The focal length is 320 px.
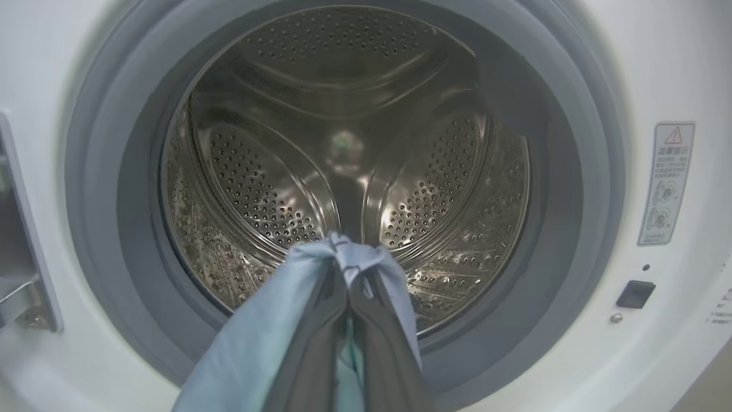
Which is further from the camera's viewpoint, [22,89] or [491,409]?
[491,409]

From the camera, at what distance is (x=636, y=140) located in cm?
18.2

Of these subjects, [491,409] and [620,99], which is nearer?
[620,99]

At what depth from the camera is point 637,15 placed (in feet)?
0.51

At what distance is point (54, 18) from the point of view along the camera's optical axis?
13.3cm

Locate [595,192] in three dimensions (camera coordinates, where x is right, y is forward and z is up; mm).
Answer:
(139, 193, 8)

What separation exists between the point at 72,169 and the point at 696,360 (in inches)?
17.01

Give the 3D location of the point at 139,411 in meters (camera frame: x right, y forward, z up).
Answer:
(-0.154, 0.206, -0.140)

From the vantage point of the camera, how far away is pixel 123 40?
14.3 centimetres

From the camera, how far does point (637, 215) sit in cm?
20.0

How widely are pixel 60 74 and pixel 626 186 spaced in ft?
1.04

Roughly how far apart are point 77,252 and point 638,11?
327mm

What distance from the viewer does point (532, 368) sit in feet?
0.78

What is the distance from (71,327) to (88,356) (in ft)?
0.07

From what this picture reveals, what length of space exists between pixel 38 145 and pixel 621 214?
0.34 m

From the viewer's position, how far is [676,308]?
0.722 feet

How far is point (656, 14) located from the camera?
0.16m

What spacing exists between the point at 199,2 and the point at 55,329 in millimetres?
201

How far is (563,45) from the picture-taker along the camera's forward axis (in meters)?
0.17

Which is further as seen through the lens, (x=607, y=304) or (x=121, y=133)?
(x=607, y=304)

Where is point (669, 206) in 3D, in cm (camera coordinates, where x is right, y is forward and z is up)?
(19.0, 19.7, 0.0)
